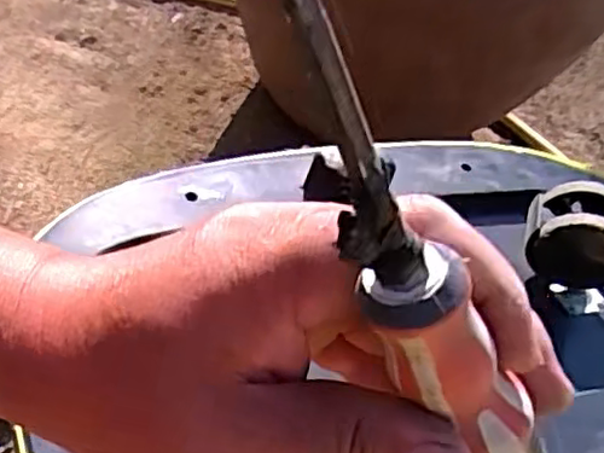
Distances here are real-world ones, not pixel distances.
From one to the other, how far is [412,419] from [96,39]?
118.5 cm

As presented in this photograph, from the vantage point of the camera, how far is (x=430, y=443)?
193 millimetres

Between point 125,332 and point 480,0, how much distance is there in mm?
770

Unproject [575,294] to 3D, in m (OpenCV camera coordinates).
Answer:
(0.165, 0.042, 0.503)

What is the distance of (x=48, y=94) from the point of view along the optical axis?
1145 millimetres

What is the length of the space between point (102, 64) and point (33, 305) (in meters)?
1.079

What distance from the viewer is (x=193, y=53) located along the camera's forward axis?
4.190 ft

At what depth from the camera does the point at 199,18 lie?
4.321 feet

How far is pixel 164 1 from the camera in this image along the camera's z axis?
1.329 m

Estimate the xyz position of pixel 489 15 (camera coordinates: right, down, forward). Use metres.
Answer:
(0.201, -0.234, 0.890)

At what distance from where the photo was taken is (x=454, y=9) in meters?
0.892

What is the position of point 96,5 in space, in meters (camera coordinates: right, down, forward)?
(-0.369, -0.393, 1.321)

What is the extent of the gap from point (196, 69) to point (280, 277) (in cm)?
111.4

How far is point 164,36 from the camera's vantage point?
4.250 ft

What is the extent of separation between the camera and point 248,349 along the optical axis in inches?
7.41

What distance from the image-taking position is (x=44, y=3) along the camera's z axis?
1317 mm

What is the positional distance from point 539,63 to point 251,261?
2.748 feet
